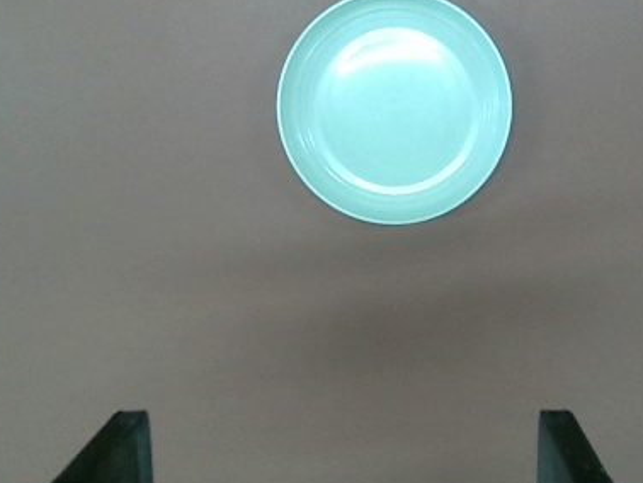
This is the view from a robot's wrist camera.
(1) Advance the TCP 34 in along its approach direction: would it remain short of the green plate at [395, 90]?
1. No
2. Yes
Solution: 1. No
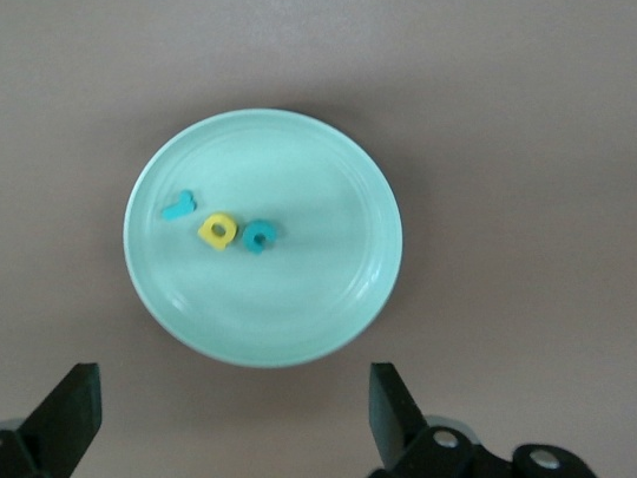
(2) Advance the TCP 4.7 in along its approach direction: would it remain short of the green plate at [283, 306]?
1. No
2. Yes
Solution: 2. Yes
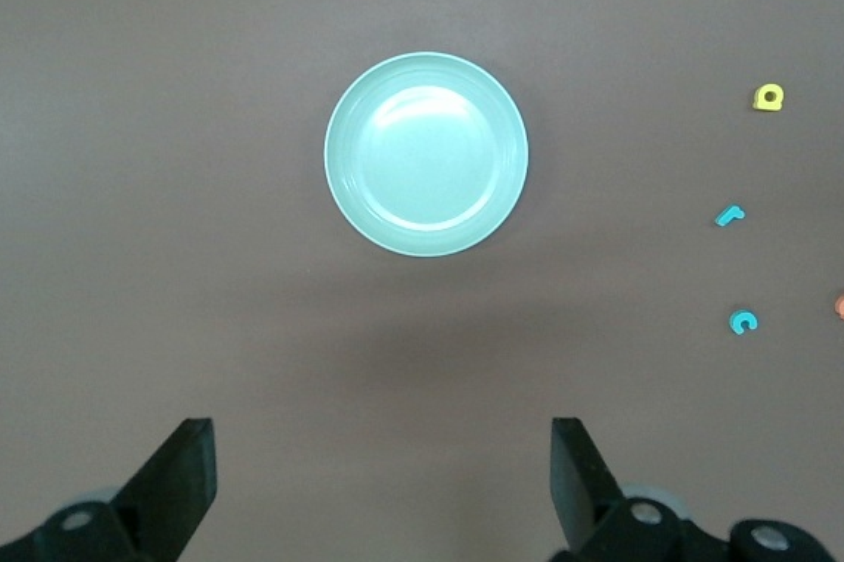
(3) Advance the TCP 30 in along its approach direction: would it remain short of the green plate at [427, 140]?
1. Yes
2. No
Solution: 2. No
